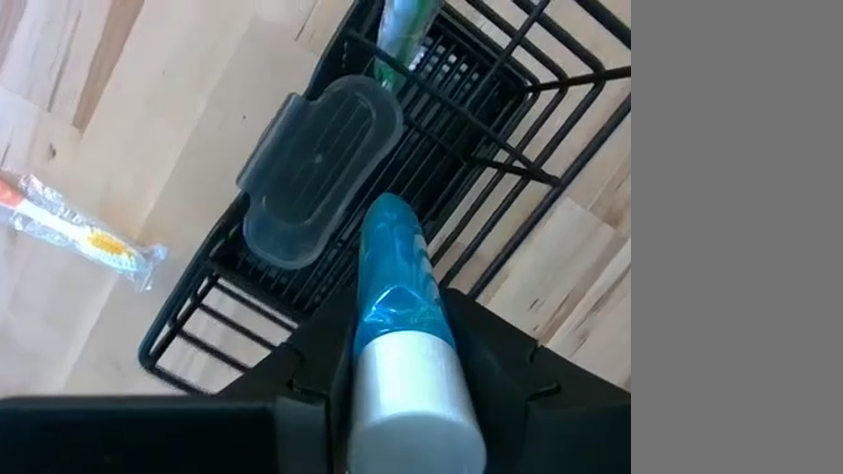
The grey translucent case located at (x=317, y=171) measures 3 cm across.
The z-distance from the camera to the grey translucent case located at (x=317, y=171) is 12 cm.
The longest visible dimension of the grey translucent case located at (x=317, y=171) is 6 cm.
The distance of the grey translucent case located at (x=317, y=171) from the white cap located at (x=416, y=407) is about 7 cm.
